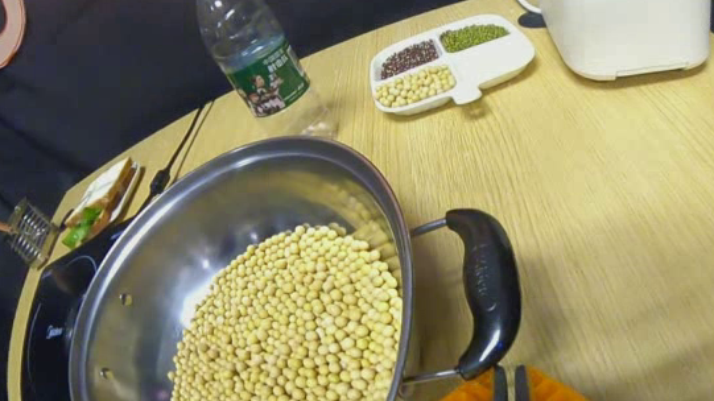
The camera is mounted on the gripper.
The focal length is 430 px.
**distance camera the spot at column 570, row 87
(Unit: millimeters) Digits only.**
294

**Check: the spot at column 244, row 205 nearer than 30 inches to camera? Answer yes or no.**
Yes

